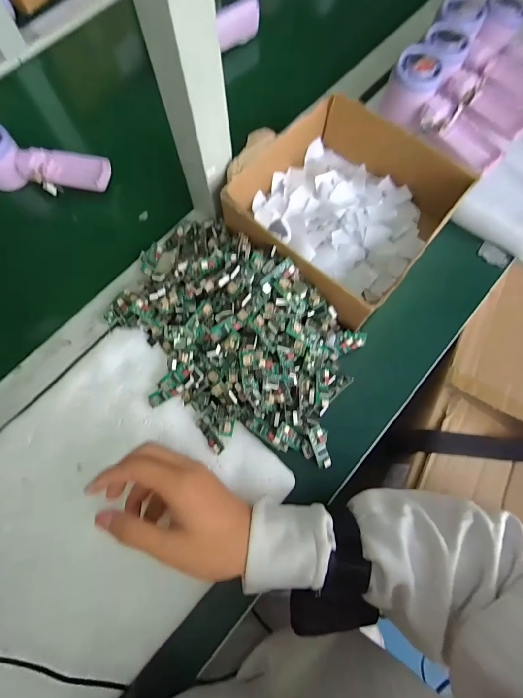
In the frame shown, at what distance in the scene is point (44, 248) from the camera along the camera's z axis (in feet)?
2.14

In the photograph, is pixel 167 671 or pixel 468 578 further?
pixel 167 671

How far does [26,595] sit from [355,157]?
585 mm

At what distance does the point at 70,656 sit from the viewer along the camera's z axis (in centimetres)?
28.5

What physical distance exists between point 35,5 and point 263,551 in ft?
2.74

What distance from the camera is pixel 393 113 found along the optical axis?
0.41 meters

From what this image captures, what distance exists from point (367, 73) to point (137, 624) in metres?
0.74

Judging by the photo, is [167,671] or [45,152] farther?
[45,152]

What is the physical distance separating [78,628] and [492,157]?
633 millimetres

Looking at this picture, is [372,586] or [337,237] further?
[337,237]

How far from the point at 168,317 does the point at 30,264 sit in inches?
17.87

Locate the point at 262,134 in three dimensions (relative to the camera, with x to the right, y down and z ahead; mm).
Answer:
(1, -231, 363)

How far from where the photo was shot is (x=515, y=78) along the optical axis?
408mm

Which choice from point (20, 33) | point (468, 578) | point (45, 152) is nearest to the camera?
point (468, 578)

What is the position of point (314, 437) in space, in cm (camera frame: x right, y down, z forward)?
(5.3, 8.8, 33.4)

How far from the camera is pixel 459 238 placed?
419 mm

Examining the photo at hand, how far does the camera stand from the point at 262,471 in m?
0.33

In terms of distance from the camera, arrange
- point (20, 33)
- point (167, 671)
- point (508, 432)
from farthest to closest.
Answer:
point (20, 33), point (508, 432), point (167, 671)

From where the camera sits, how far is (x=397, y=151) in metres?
0.40

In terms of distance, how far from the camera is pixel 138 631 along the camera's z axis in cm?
30.9

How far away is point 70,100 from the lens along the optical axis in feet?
2.10

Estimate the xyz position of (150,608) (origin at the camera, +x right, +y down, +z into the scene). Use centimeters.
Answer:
(-10.5, 24.6, 32.0)

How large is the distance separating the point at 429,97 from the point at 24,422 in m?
0.57
